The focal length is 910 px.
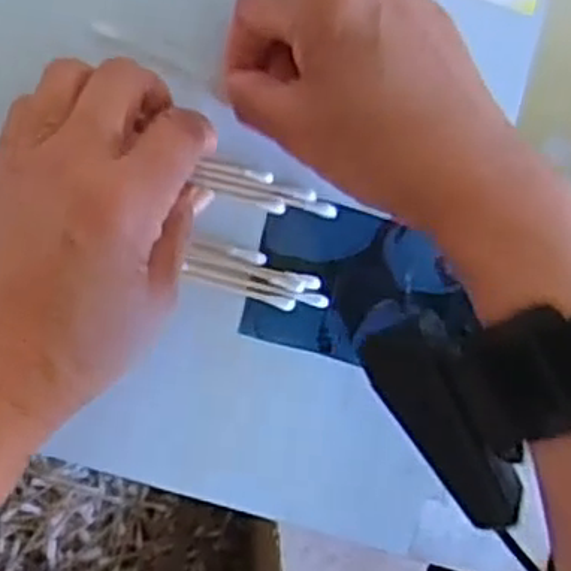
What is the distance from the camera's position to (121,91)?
31.0cm

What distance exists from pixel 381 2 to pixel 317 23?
22mm

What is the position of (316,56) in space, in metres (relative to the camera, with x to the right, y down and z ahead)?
(0.011, -0.077, 0.300)

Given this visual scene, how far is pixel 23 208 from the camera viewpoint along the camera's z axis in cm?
29.2

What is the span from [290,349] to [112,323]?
99 millimetres

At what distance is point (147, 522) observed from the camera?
0.744 m

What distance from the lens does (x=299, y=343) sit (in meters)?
0.377

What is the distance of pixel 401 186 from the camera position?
0.297 meters

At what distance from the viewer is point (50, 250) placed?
28.8cm

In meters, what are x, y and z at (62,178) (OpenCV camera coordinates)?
(-0.073, -0.034, 0.289)

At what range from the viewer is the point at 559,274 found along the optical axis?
285mm

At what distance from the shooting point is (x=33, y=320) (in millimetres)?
288

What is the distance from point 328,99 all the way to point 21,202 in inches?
4.23

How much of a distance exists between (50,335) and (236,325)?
0.324 feet

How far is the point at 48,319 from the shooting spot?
288mm

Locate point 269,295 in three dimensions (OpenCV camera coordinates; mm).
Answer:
(-7, 3, 367)
